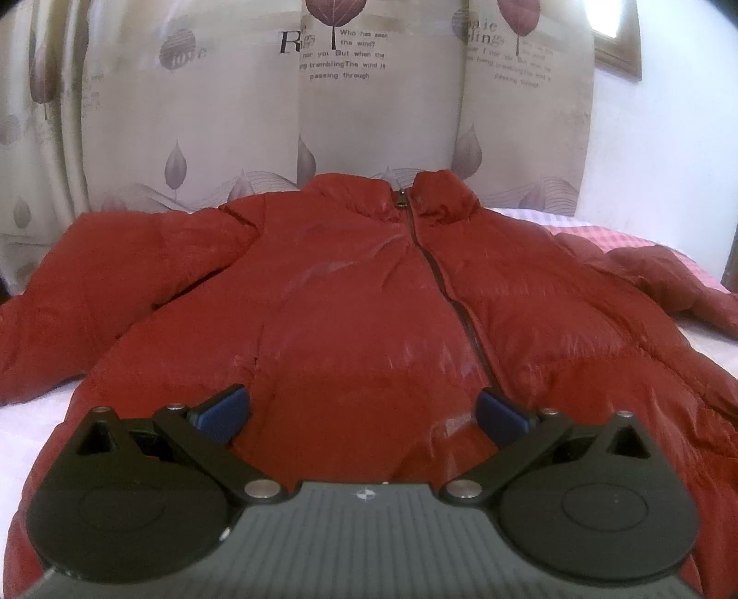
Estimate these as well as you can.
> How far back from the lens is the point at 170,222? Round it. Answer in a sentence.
Relative to the camera, the point at 170,222 sits at a depth of 29 cm.
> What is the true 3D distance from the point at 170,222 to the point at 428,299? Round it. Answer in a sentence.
Between the point at 170,222 and the point at 428,299, the distance is 25 cm.
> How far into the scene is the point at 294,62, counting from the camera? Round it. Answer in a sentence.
From the viewpoint of this photo, the point at 294,62 is 41 cm away.
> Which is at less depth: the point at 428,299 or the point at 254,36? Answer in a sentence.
The nearer to the camera, of the point at 428,299 and the point at 254,36, is the point at 428,299.
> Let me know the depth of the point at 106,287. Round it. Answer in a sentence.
From where the picture was taken, the point at 106,287 is about 22 cm away.
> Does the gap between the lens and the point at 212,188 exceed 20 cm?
Yes
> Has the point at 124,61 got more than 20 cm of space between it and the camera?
Yes
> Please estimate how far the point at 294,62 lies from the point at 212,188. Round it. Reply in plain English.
Straight-line distance, the point at 294,62 to the point at 212,188: 25 cm.
